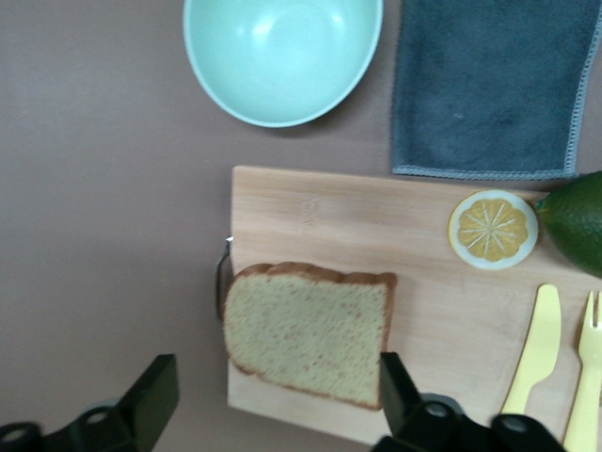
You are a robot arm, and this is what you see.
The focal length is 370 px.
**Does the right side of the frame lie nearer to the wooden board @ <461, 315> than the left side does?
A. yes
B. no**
A.

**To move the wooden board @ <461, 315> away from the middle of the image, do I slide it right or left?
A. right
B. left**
A.

